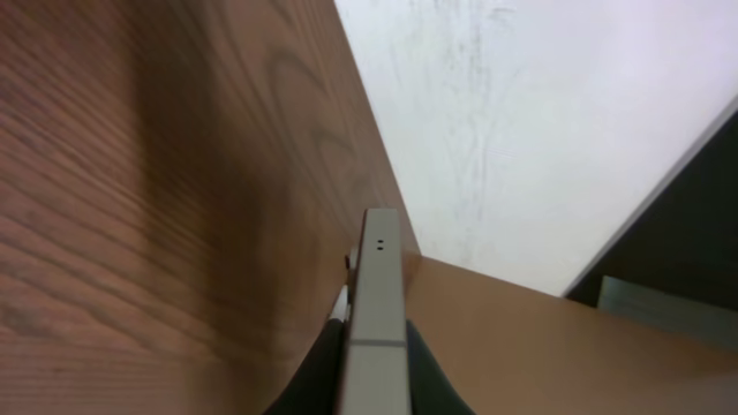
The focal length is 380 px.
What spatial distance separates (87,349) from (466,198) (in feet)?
1.77

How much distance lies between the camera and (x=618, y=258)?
796mm

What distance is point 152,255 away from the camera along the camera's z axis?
259 millimetres

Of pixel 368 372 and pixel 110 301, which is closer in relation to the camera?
pixel 368 372

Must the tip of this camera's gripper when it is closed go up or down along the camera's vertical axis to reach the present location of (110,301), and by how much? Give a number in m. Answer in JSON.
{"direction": "down", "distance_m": 0.027}

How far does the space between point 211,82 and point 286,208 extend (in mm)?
157

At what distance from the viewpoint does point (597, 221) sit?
534mm

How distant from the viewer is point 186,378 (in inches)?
12.68

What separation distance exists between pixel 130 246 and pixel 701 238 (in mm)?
814

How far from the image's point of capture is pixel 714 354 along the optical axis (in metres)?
0.75

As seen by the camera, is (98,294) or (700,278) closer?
(98,294)

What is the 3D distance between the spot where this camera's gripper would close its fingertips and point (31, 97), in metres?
0.20

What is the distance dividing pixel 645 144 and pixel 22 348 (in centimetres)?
51.5

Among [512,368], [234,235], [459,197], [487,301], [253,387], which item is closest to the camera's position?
[234,235]

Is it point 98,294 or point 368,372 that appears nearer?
point 368,372

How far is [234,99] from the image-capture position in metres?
0.29

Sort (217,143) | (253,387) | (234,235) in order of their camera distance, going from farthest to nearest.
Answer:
(253,387) → (234,235) → (217,143)

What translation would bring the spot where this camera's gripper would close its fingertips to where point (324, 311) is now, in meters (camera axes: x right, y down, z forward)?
(-0.070, 0.120, 0.457)

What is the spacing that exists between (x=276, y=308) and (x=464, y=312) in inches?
24.23

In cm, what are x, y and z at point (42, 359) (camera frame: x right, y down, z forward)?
(-18.8, 8.6, 21.1)

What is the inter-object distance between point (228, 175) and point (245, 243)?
0.07 metres

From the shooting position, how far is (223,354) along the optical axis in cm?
36.0

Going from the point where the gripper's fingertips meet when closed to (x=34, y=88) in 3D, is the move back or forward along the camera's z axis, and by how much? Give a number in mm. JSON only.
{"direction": "forward", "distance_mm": 80}

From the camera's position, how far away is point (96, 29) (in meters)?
0.19

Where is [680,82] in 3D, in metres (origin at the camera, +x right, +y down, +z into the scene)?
(0.253, -0.103, 0.303)

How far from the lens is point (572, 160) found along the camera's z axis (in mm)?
439

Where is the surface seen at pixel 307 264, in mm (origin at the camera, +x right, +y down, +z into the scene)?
(-81, 70, 466)
